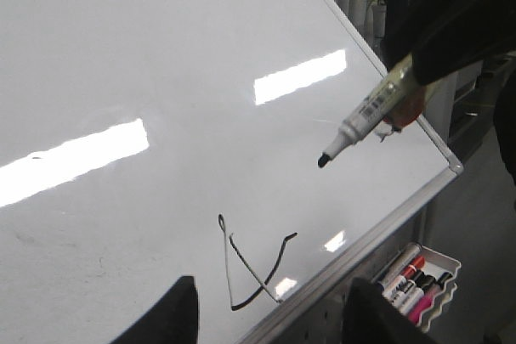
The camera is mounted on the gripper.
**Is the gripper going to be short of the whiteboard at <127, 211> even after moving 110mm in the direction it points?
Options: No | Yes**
Yes

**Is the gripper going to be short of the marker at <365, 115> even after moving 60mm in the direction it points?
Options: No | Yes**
Yes

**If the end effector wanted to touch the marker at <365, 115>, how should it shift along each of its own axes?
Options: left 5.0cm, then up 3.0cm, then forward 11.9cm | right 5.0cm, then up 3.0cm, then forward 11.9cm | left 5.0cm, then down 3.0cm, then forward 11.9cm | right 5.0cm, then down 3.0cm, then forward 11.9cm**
right 5.0cm, then up 3.0cm, then forward 11.9cm

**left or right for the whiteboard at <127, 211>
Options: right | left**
left

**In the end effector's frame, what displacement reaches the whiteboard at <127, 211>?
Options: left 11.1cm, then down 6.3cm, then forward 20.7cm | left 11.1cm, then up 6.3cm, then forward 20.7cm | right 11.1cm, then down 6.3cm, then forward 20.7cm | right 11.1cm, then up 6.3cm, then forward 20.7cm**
left 11.1cm, then down 6.3cm, then forward 20.7cm

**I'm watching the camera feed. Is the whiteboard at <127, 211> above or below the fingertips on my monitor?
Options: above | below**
above

